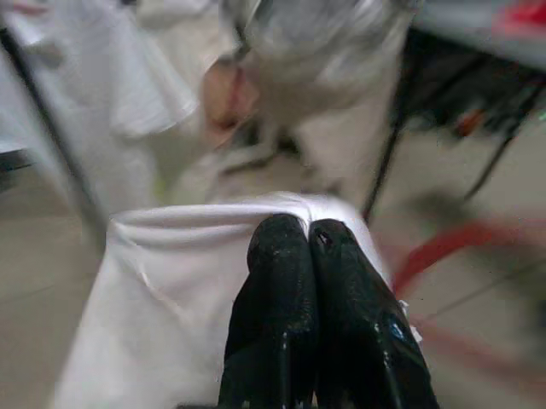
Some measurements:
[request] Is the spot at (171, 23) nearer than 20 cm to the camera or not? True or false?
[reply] false
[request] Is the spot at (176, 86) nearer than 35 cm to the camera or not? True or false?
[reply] false
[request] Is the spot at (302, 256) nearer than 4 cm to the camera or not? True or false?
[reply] false
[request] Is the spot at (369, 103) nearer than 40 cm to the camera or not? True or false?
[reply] false
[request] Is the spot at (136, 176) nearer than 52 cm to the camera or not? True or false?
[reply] false
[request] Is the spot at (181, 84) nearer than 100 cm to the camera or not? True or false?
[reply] true
